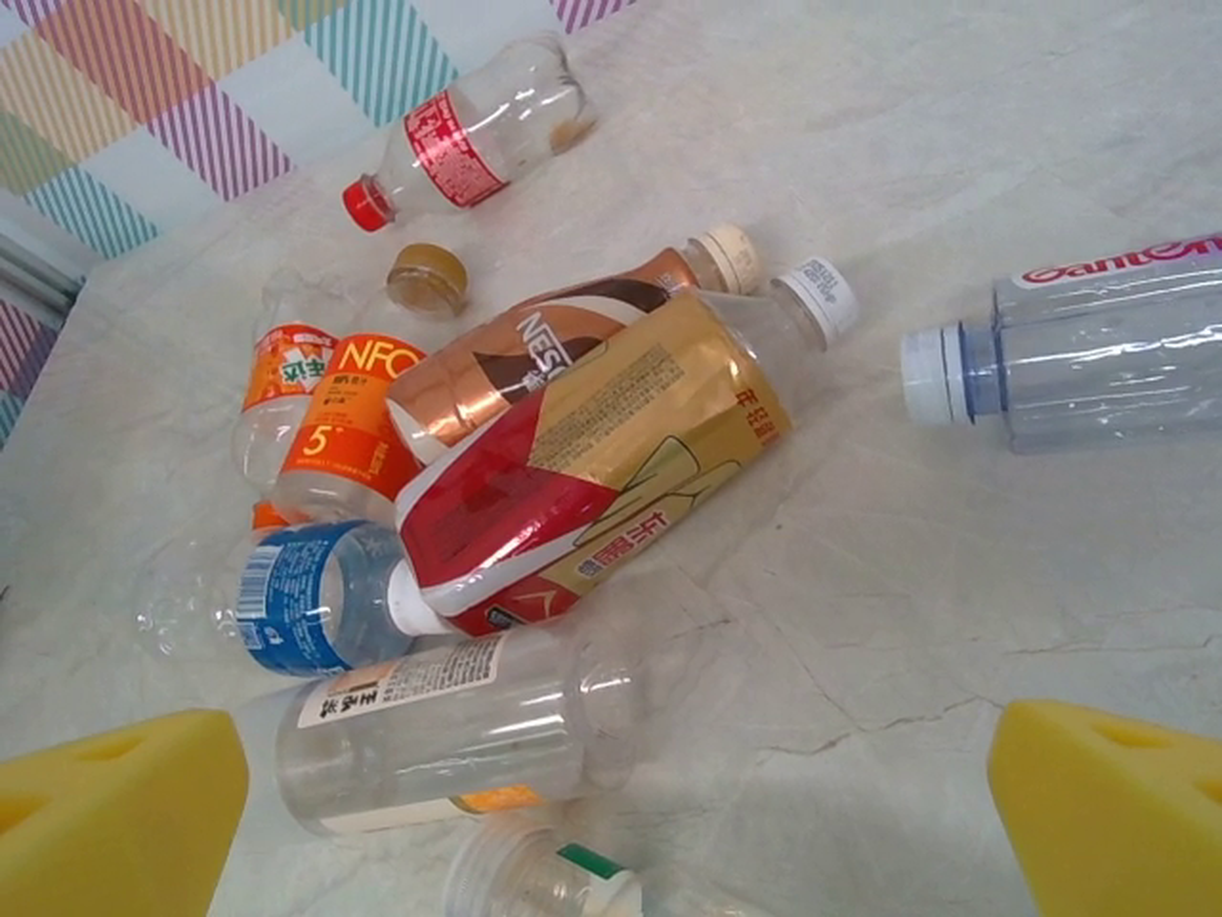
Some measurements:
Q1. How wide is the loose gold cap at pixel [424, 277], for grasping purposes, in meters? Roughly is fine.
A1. Maybe 0.04 meters.

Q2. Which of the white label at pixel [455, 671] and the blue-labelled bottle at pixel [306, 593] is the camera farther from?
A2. The blue-labelled bottle, by depth.

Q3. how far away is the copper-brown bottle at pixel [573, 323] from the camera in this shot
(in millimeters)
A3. The depth is 301 millimeters.

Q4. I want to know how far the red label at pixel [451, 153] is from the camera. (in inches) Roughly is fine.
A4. It's 17 inches away.

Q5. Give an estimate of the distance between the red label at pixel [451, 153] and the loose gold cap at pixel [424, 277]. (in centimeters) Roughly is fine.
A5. ~8 centimeters

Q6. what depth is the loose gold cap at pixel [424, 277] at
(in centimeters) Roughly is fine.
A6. Roughly 39 centimeters from the viewpoint.

